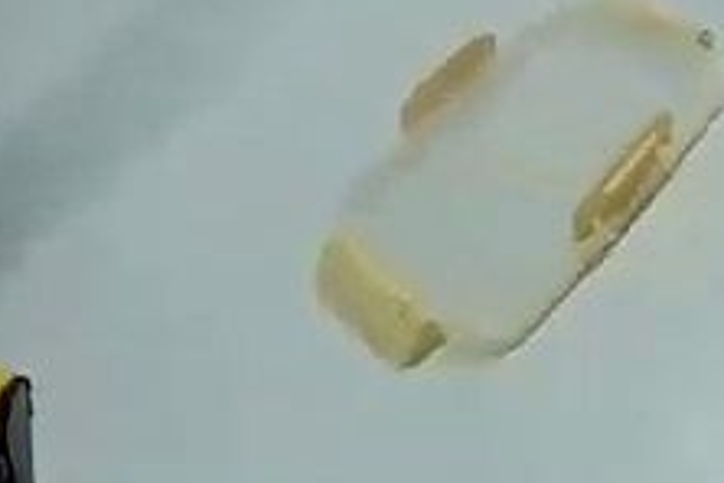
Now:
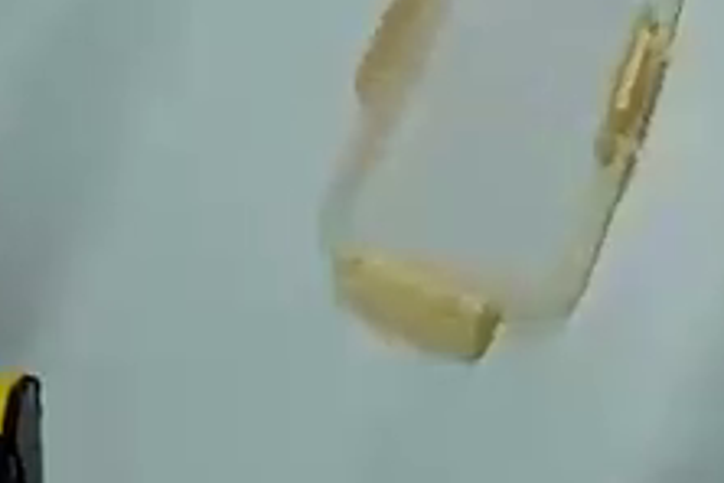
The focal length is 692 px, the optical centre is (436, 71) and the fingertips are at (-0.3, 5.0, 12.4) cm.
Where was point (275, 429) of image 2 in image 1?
[216, 375]
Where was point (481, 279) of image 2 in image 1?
[439, 303]
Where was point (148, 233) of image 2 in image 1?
[177, 187]
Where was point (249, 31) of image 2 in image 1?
[332, 47]
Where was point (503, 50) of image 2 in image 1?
[534, 123]
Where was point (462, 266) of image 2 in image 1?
[430, 288]
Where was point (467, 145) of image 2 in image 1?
[474, 191]
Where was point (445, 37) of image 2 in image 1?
[493, 99]
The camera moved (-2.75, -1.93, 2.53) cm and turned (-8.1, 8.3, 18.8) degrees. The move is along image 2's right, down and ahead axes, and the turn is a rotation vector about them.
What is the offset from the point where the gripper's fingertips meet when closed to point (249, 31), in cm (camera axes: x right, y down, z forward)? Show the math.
Match in image 1: (332, 47)
Lens distortion: too large to triangulate
Depth by eye ≈ 36.1 cm
Right of the camera ≈ -10.0 cm
Down from the camera ≈ -2.2 cm
From the fingertips = (right, down, depth) - fingertips = (-10.0, -2.2, 36.1) - (-0.3, 5.0, 12.4) = (-9.7, -7.2, 23.7) cm
Would closing now pinch that exact spot? no
